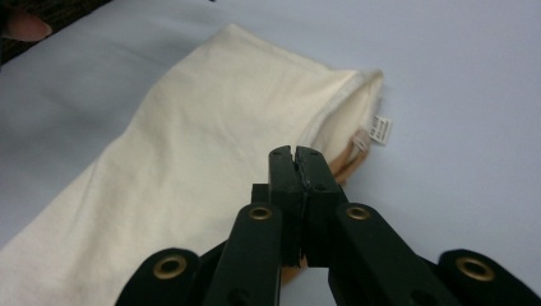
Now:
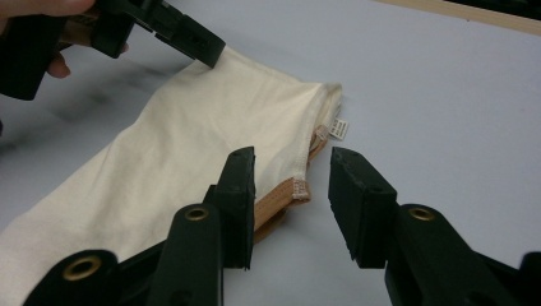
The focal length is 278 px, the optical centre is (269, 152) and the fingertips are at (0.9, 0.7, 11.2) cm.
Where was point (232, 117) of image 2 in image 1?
[245, 117]
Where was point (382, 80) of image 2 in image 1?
[432, 64]
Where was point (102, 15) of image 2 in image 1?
out of view
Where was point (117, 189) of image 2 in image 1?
[105, 222]
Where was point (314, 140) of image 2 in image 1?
[351, 150]
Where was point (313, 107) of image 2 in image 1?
[346, 102]
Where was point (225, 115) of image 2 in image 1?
[235, 115]
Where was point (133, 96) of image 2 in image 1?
[121, 95]
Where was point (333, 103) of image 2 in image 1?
[373, 97]
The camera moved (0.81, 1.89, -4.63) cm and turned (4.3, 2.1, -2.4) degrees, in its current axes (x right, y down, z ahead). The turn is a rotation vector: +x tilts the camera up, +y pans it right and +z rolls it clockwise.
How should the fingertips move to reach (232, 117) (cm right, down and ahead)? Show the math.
Match in image 1: (245, 117)
Lens distortion: small
Corrected for the turn = (245, 117) rotated by (-4.3, -2.1, 2.4) degrees = (236, 137)
Shift in y = 137 − 117 = 20 px
Pixels from centre = 137 − 152 = -15 px
Depth = (focal length × move down − pixels from centre × move ahead) ÷ shift = (278 × 1.89 − (-15) × (-4.63)) ÷ 20 = (525.42 − 69.45) ÷ 20 = 455.97 ÷ 20 = 22.8 cm
Right of the camera = (x − centre x) × depth ÷ focal length = (232 − 269) × 22.8 ÷ 278 = -3.0 cm
Down from the camera = (y − centre y) × depth ÷ focal length = (117 − 152) × 22.8 ÷ 278 = -2.9 cm
Offset = (right, down, depth) − fingertips = (-3.0, -2.9, 22.8) − (0.9, 0.7, 11.2) = (-3.9, -3.6, 11.6) cm
Between the fingers? no
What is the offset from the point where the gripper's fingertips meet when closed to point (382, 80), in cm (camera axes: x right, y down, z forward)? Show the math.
Match in image 1: (432, 64)
Lens distortion: small
Corrected for the turn = (432, 64) rotated by (-4.3, -2.1, 2.4) degrees = (419, 94)
Shift in x = 419 − 382 = 37 px
Pixels from centre = 419 − 269 = 150 px
Depth = (focal length × move right − pixels from centre × move ahead) ÷ shift = (278 × 0.81 − 150 × (-4.63)) ÷ 37 = (225.18 − (-694.5)) ÷ 37 = 919.68 ÷ 37 = 24.9 cm
Right of the camera = (x − centre x) × depth ÷ focal length = (382 − 269) × 24.9 ÷ 278 = 10.1 cm
Down from the camera = (y − centre y) × depth ÷ focal length = (80 − 152) × 24.9 ÷ 278 = -6.4 cm
Offset = (right, down, depth) − fingertips = (10.1, -6.4, 24.9) − (0.9, 0.7, 11.2) = (9.2, -7.1, 13.7) cm
Between the fingers? no
